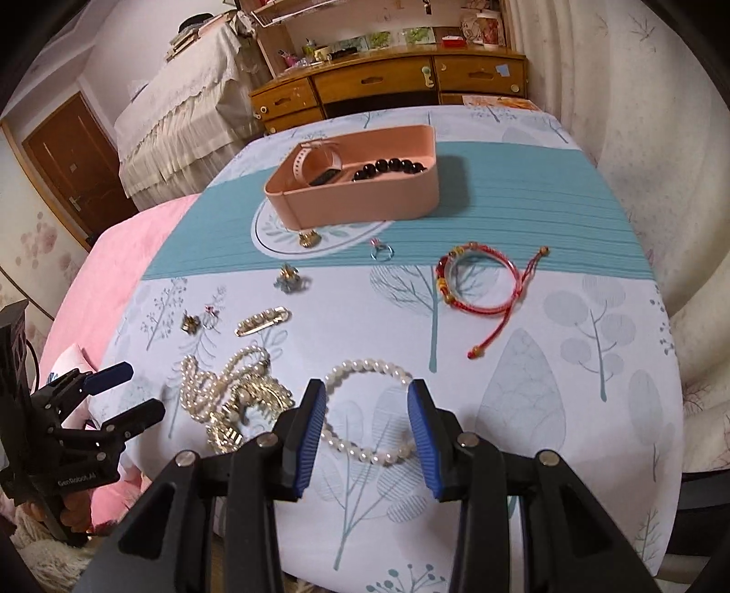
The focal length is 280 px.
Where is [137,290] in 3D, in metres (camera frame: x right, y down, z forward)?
(-0.369, -0.038, 0.337)

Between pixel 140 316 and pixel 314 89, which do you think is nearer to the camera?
pixel 140 316

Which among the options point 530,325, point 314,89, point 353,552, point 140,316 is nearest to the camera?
point 353,552

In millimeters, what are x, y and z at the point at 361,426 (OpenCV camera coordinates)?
(-3, 69, 162)

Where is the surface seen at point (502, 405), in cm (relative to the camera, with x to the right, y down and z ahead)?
(8.1, 5.4, 14.6)

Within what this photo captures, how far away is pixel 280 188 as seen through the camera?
281 millimetres

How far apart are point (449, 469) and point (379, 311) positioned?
14.2 cm

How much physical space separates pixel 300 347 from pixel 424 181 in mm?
168

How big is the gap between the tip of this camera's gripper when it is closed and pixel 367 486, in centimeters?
6.5

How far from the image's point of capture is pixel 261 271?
0.261 metres

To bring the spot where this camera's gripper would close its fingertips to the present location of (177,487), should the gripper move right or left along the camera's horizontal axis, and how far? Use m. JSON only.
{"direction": "left", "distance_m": 0.052}

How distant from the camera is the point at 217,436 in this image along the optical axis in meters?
0.167

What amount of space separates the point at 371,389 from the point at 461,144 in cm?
32.8

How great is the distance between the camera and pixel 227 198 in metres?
0.389

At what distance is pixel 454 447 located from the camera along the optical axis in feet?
0.247

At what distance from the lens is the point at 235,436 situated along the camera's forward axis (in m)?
0.170

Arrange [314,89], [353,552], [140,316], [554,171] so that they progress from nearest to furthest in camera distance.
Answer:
[353,552], [554,171], [140,316], [314,89]

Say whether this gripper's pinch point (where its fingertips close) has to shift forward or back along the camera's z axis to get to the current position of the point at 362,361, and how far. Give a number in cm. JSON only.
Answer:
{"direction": "forward", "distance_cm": 5.2}

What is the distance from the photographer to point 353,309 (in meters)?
0.209

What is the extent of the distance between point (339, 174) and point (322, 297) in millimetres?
185

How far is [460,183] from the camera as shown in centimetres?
26.0

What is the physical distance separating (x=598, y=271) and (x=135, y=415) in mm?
366

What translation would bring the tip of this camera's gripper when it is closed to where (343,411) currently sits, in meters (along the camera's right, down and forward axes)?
(-0.016, 0.025, 0.041)

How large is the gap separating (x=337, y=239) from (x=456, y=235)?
0.356 ft

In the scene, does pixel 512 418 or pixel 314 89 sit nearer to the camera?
pixel 512 418

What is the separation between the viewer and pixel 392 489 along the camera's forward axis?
0.450ft

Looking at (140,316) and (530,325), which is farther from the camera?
(140,316)
